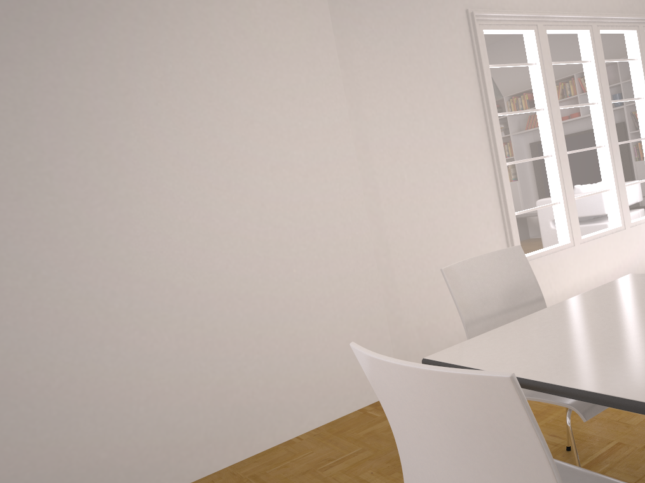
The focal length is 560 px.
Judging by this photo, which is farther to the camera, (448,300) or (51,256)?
(448,300)

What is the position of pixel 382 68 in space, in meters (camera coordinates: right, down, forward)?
(0.41, -1.20, 3.86)

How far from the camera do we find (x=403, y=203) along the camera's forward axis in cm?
391

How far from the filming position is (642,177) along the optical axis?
5.58 meters

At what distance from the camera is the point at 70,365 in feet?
8.53

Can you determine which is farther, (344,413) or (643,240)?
(643,240)

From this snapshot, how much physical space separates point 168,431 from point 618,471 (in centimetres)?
202

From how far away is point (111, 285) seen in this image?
2707mm

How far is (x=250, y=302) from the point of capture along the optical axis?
308 centimetres

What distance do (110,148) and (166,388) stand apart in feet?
3.99

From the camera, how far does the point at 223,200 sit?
3022 mm

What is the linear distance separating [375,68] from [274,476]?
8.63ft

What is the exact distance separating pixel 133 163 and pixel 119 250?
436 mm

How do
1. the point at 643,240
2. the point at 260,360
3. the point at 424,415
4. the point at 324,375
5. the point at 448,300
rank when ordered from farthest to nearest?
1. the point at 643,240
2. the point at 448,300
3. the point at 324,375
4. the point at 260,360
5. the point at 424,415

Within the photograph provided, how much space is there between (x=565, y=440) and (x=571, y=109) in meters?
3.42

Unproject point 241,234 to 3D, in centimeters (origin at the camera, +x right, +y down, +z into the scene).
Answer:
(-44, -4, 307)

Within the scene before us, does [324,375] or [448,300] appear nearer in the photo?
[324,375]

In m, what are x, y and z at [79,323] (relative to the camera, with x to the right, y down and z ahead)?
(-1.13, 0.38, 2.63)

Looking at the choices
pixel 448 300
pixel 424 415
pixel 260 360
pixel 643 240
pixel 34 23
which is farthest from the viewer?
pixel 643 240

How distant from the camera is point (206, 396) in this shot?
293 cm

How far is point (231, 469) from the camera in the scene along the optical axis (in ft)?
9.63

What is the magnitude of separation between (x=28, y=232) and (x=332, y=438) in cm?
185

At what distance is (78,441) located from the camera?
2606 millimetres
